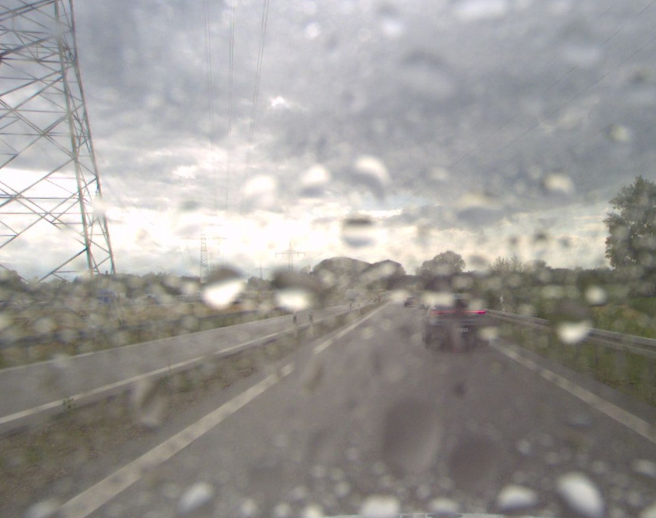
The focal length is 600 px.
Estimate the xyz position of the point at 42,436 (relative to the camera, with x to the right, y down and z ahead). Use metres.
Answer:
(-3.32, 2.10, 7.46)

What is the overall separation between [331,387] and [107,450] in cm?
381

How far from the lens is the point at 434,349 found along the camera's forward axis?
48.8 feet

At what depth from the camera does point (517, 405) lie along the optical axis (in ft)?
24.9

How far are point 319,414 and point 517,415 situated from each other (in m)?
2.50

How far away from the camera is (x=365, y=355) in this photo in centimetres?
1448

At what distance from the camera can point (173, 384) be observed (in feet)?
35.8

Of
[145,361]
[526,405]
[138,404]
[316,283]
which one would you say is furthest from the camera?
[316,283]

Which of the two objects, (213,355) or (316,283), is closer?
(213,355)

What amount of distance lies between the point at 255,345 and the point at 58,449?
13024mm

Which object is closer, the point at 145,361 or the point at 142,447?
the point at 142,447

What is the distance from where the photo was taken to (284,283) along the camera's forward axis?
23130mm

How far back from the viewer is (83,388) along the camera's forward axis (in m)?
11.3

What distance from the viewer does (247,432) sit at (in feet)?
22.0

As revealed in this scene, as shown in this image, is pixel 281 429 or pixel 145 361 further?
pixel 145 361

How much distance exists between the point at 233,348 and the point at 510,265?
25.2 meters

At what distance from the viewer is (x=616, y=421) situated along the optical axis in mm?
6534

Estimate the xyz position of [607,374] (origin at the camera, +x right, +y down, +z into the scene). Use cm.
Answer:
(503, 207, 1003)

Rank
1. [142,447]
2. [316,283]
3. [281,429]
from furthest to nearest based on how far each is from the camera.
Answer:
[316,283]
[281,429]
[142,447]

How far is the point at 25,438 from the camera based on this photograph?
7489mm

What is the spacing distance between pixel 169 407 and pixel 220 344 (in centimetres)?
1175

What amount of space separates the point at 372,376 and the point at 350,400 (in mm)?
2481

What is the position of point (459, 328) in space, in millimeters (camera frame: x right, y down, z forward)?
(3428, 1770, 14861)
